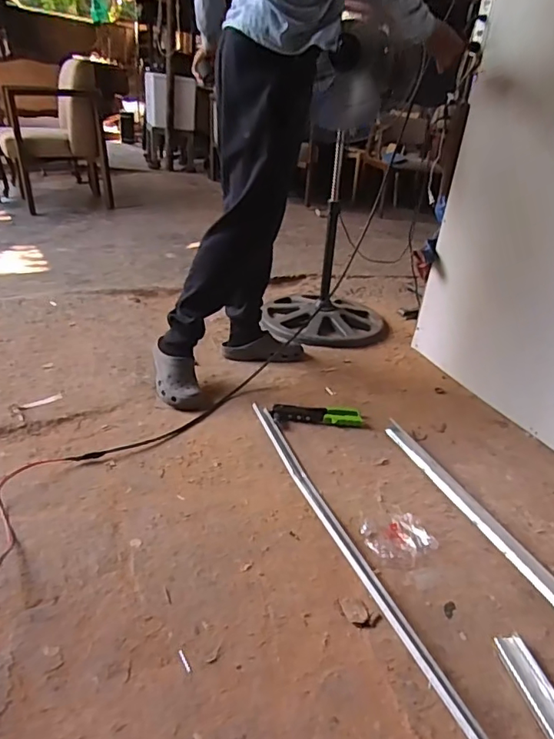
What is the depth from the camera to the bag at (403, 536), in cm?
107.3
